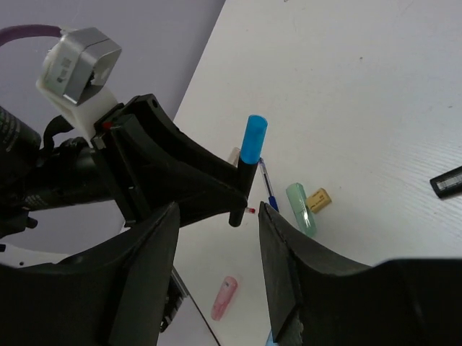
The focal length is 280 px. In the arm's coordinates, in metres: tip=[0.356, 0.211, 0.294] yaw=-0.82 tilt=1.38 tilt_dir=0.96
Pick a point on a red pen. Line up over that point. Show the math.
Red pen: at (228, 287)
Where the gripper would land: (403, 256)
Error right in the picture ≈ -0.287 m
Error up in the picture ≈ -0.029 m
Picture right, in the arm's axes = (cos(yaw), sin(yaw)) = (cos(-0.82), sin(-0.82)) = (0.682, -0.731)
Picture up, in the arm's axes = (-sin(yaw), cos(yaw)) = (0.731, 0.682)
Move = error right * picture right + error up * picture up = -0.287 * (0.682, -0.731) + (-0.029) * (0.731, 0.682) = (-0.217, 0.190) m
New position = tip + move = (0.356, 0.211) + (-0.217, 0.190) = (0.139, 0.401) m
Length of the move = sqrt((-0.217)^2 + 0.190^2) = 0.288 m
Lined up to begin with (within 0.02 m)? 0.288 >= 0.02, so no
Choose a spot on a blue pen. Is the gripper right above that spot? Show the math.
Blue pen: at (263, 167)
Where the gripper would land: (403, 256)
Error right in the picture ≈ -0.199 m
Error up in the picture ≈ 0.177 m
Picture right, in the arm's axes = (cos(yaw), sin(yaw)) = (cos(-0.82), sin(-0.82)) = (0.682, -0.731)
Picture up, in the arm's axes = (-sin(yaw), cos(yaw)) = (0.731, 0.682)
Move = error right * picture right + error up * picture up = -0.199 * (0.682, -0.731) + 0.177 * (0.731, 0.682) = (-0.006, 0.266) m
New position = tip + move = (0.356, 0.211) + (-0.006, 0.266) = (0.350, 0.477) m
Length of the move = sqrt((-0.006)^2 + 0.266^2) = 0.266 m
Lined up (within 0.02 m)? 0.266 >= 0.02, so no
